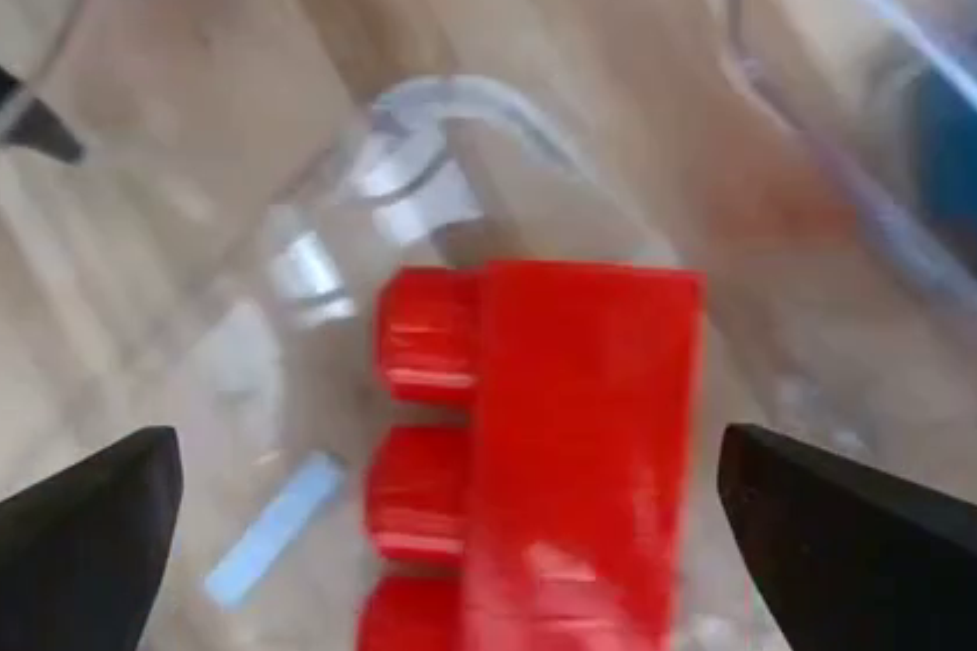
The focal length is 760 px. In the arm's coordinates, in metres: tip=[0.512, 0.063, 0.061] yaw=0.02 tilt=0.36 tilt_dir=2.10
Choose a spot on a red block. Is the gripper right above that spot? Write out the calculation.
Red block: at (529, 498)
Going straight down, the gripper lands at: (471, 425)
Error right in the image ≈ 0.010 m
Error up in the image ≈ -0.012 m
Image right, in the arm's axes = (cos(yaw), sin(yaw)) = (cos(0.02), sin(0.02)) = (1.000, 0.020)
Image up, in the arm's axes = (-sin(yaw), cos(yaw)) = (-0.020, 1.000)
Move = error right * image right + error up * image up = 0.010 * (1.000, 0.020) + (-0.012) * (-0.020, 1.000) = (0.010, -0.012) m
New position = tip + move = (0.512, 0.063) + (0.010, -0.012) = (0.522, 0.051) m
Distance to move = sqrt(0.010^2 + (-0.012)^2) = 0.016 m
Lined up (within 0.02 m)? 0.016 < 0.02, so yes
